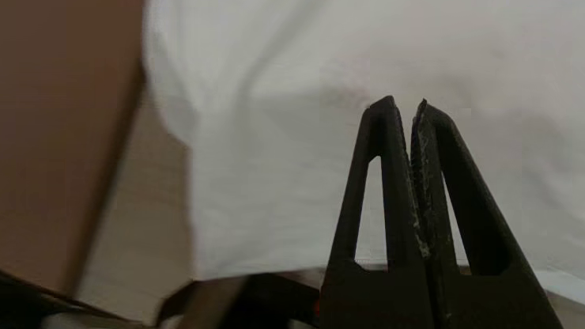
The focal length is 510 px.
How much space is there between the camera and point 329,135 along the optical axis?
34.3 cm

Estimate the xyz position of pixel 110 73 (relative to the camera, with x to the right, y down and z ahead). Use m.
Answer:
(-0.384, -0.198, 1.156)

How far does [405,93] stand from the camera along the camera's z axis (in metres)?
0.285

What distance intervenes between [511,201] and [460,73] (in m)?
0.087

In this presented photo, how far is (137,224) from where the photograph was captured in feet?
4.212

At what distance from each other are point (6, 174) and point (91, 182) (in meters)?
0.181

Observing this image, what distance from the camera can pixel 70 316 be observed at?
0.588 metres

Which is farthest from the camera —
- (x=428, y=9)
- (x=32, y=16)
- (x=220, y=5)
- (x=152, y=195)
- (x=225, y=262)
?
(x=152, y=195)

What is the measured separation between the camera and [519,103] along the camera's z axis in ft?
0.819

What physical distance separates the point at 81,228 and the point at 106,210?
0.097 meters

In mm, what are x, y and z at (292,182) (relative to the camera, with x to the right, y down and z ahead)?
(1, 13, 404)

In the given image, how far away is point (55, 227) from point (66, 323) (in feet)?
2.193

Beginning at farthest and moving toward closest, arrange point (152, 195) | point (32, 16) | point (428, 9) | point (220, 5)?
point (152, 195)
point (32, 16)
point (220, 5)
point (428, 9)

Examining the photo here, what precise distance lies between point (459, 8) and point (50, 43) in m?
0.916

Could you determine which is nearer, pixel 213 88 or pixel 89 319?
pixel 213 88

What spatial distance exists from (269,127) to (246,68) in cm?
4.3

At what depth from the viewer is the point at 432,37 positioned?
271 millimetres

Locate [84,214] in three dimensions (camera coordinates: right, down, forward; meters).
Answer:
(-0.463, 0.111, 1.244)

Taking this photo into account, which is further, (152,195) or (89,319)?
(152,195)

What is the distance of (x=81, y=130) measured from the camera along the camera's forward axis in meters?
1.198

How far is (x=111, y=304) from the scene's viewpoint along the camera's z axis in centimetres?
130.3

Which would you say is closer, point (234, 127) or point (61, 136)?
point (234, 127)

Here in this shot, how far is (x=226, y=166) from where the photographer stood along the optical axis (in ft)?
1.284
